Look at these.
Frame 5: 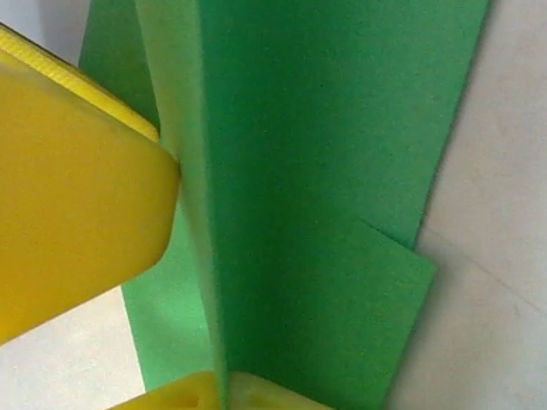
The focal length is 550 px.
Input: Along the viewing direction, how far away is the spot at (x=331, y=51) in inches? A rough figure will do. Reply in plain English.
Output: 3 inches.
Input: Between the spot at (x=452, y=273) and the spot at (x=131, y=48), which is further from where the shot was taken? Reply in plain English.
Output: The spot at (x=131, y=48) is further away.
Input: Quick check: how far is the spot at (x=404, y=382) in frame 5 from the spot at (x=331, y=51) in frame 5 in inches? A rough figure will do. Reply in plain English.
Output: approx 2 inches
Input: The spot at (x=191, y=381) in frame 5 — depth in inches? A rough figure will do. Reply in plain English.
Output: About 3 inches.
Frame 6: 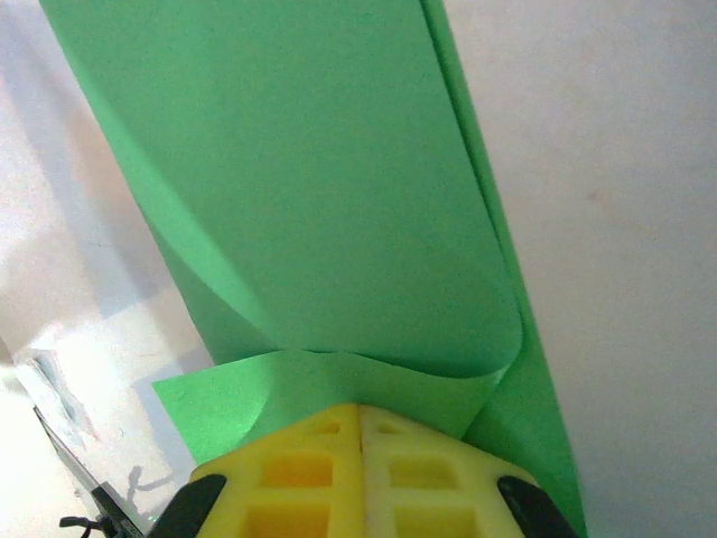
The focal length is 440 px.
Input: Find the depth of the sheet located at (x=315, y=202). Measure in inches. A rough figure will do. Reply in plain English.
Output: Around 3 inches.
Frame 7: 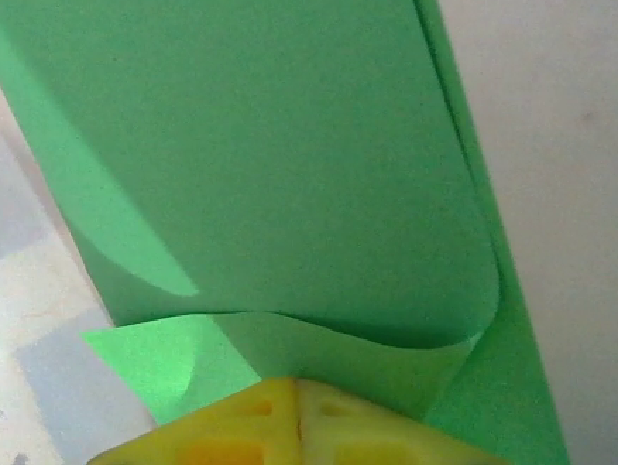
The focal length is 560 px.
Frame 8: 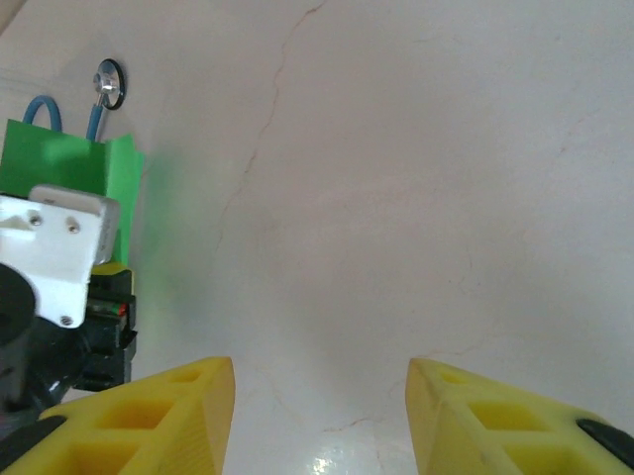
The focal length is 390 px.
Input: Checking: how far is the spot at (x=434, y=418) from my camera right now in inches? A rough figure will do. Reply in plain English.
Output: Approximately 3 inches.
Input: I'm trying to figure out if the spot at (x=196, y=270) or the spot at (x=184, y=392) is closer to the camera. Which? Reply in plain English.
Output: The spot at (x=184, y=392) is nearer the lens.
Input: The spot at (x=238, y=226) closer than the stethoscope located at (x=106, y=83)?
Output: yes
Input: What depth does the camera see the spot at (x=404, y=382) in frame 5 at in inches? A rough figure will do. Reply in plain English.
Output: 3 inches.
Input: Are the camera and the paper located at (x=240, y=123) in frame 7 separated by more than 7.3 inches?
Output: no
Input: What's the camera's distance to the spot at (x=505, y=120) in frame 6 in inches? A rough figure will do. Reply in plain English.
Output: It's about 2 inches away.
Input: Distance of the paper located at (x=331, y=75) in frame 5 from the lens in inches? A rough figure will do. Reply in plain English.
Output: 3 inches from the camera.
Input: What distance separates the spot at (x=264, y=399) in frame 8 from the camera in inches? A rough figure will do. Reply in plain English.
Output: Estimated at 10 inches.
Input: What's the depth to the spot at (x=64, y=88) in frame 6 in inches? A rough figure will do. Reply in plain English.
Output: About 5 inches from the camera.
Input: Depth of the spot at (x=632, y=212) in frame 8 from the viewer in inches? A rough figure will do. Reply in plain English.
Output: Around 6 inches.
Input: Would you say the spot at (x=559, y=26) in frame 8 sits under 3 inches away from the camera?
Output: no
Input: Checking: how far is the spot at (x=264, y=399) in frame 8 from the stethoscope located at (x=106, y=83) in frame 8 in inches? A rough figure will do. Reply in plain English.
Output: That's roughly 12 inches.
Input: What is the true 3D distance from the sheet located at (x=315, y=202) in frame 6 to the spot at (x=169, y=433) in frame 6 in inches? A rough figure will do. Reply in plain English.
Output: It comes to 7 inches.
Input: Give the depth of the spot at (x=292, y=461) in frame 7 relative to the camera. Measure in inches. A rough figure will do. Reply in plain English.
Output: I'd estimate 3 inches.
